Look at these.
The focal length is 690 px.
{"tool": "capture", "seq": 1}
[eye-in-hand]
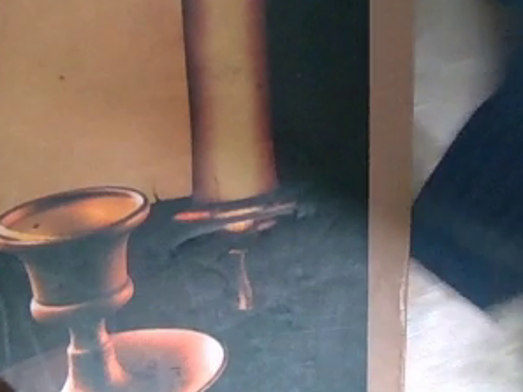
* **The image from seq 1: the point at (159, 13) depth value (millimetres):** 84
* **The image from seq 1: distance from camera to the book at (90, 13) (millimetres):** 81
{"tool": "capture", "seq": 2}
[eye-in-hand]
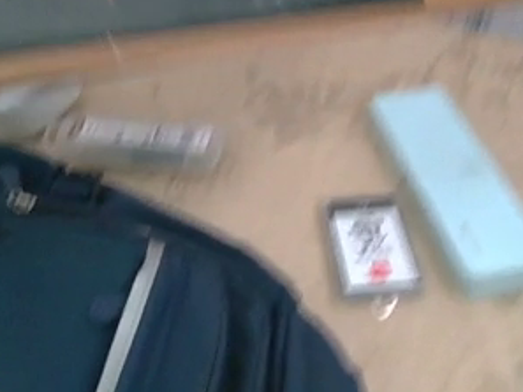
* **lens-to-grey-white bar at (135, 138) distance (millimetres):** 533
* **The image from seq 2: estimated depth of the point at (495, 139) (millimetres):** 560
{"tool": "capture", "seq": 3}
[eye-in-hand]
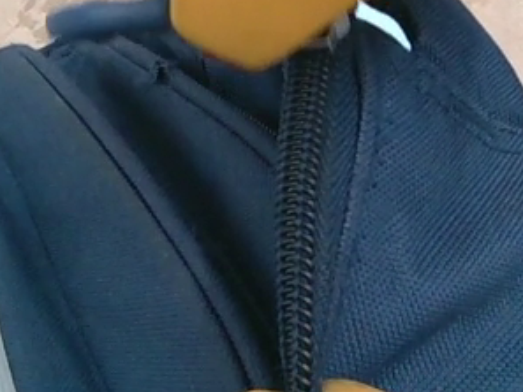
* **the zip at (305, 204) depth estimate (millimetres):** 98
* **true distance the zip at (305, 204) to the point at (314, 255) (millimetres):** 7
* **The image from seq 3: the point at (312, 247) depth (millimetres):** 96
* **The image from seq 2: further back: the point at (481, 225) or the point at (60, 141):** point at (60, 141)
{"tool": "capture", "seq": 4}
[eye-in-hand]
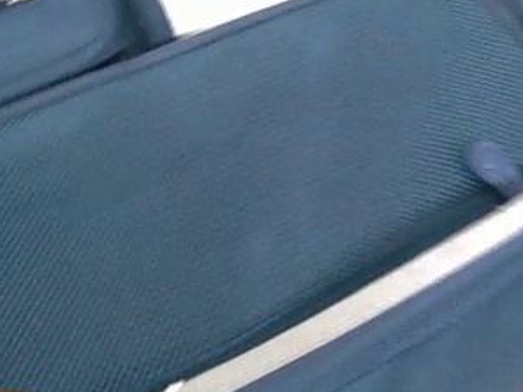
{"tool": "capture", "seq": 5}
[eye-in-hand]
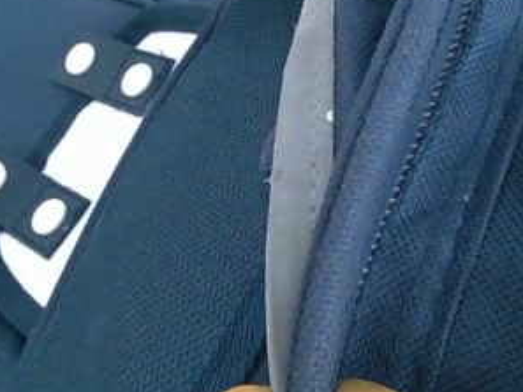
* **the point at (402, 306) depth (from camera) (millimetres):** 97
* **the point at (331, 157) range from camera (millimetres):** 97
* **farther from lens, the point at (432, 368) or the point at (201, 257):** point at (201, 257)
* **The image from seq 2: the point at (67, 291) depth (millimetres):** 334
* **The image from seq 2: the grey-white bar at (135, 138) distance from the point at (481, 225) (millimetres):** 264
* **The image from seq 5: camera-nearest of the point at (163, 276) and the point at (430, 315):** point at (430, 315)
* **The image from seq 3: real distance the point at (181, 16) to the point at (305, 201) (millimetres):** 32
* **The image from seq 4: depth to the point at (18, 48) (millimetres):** 233
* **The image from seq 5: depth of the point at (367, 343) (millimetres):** 95
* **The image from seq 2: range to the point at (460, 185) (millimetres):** 487
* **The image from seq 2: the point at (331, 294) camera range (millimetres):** 449
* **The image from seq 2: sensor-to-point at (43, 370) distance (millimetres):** 304
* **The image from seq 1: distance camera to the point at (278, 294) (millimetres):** 108
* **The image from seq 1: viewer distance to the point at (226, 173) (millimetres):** 96
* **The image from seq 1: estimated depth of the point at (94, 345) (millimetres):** 98
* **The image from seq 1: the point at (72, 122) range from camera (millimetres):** 85
